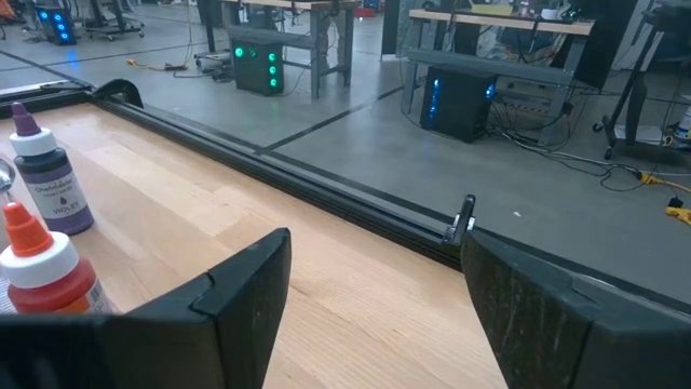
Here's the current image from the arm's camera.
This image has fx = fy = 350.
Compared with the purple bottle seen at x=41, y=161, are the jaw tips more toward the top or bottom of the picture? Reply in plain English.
The jaw tips are nearer the bottom of the picture than the purple bottle seen at x=41, y=161.
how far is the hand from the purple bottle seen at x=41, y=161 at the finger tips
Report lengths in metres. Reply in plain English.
Looks like 0.321 metres.
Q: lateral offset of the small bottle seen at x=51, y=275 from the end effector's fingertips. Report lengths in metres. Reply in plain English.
Best guess: 0.155 metres left.
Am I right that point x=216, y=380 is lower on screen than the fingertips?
Yes.
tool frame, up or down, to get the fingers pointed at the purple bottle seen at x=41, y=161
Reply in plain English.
Move the gripper down.
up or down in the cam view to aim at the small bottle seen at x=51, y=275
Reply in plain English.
The gripper should go down.
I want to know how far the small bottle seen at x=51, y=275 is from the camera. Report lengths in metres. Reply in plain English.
About 0.169 metres.
